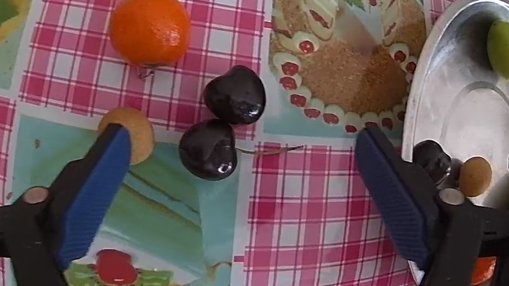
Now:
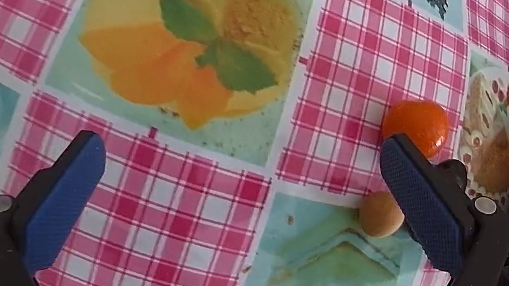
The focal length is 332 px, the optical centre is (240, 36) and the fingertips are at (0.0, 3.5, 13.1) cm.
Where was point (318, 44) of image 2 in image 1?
out of view
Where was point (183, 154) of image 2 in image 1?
out of view
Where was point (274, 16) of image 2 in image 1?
out of view
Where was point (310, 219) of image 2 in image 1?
[56, 143]
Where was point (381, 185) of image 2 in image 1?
[134, 103]
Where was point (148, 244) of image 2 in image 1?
out of view
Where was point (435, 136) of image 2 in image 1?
[163, 35]
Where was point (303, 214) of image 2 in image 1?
[48, 137]
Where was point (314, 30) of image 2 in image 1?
out of view
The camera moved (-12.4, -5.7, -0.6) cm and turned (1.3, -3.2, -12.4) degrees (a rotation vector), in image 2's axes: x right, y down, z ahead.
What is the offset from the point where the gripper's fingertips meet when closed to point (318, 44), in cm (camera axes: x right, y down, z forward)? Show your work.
Same point in image 1: out of view, so can't triangulate
Depth ~ 17.4 cm
Right of the camera = (x - centre x) * depth / focal length = (318 - 240) * 17.4 / 332 = 4.1 cm
Down from the camera = (y - centre y) * depth / focal length = (44 - 36) * 17.4 / 332 = 0.4 cm
Offset = (right, down, depth) - fingertips = (4.1, 0.4, 17.4) - (0.0, 3.5, 13.1) = (4.1, -3.1, 4.3) cm
Between the fingers? no
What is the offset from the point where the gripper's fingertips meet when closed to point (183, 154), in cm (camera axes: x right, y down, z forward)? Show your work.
Same point in image 1: out of view, so can't triangulate
Depth ~ 14.3 cm
Right of the camera ~ -2.6 cm
Down from the camera ~ 5.3 cm
Offset = (right, down, depth) - fingertips = (-2.6, 5.3, 14.3) - (0.0, 3.5, 13.1) = (-2.6, 1.8, 1.2) cm
Between the fingers? no
